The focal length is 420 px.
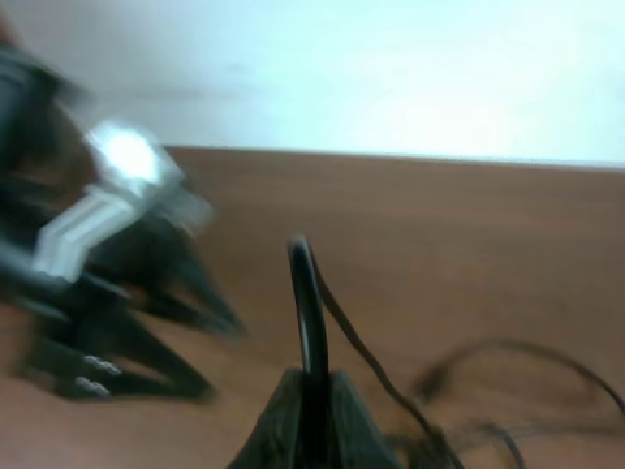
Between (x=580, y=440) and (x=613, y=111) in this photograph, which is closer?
(x=580, y=440)

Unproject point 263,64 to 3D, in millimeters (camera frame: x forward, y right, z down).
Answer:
(719, -83, -290)

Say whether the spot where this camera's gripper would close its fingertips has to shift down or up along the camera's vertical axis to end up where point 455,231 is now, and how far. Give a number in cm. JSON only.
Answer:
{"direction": "up", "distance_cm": 3.9}

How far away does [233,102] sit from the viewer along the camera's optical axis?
80.4cm

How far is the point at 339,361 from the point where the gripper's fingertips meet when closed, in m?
0.418

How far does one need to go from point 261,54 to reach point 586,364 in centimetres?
63.5

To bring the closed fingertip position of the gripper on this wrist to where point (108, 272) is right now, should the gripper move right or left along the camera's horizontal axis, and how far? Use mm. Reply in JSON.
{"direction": "left", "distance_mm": 113}

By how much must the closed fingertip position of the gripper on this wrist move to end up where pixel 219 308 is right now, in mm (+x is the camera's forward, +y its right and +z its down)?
(184, -62, 14)

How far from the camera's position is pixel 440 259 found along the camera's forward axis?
0.565 meters

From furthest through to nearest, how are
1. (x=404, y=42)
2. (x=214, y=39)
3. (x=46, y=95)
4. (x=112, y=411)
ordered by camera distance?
(x=214, y=39) → (x=404, y=42) → (x=112, y=411) → (x=46, y=95)

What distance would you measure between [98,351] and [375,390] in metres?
0.324

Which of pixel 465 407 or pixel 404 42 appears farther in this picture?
pixel 404 42

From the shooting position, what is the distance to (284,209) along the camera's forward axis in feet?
2.323

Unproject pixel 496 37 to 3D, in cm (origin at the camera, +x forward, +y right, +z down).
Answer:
(55.5, 24.6, -26.3)

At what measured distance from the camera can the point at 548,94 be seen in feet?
1.913

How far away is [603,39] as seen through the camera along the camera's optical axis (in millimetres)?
512

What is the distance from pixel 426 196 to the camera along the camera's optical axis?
2.149ft

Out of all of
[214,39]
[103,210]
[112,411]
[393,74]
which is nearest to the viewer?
[103,210]

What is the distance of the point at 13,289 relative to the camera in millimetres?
214

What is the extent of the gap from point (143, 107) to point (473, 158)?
67.6 centimetres

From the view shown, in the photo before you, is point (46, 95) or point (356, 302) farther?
point (356, 302)

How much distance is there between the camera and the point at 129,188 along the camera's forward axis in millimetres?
193

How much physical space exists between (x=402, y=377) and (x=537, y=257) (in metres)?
0.236

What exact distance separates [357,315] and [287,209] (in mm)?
247

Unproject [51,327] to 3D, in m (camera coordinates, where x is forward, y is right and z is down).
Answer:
(0.214, -0.132, 0.047)

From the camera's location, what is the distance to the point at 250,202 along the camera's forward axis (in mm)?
743

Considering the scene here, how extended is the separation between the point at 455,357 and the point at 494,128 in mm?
375
